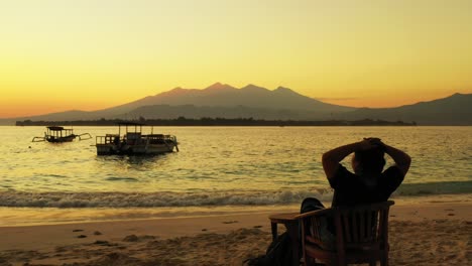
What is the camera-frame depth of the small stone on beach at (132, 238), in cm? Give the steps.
Edge pixels: (123, 238), (139, 238)
True size parallel to the image plane ≈ 27.3 cm
Size in the image = 139 − 123 = 16 px
Focal length ≈ 490 px
Depth = focal length × true size ÷ size in the image = 490 × 27.3 ÷ 16 = 836.1 cm
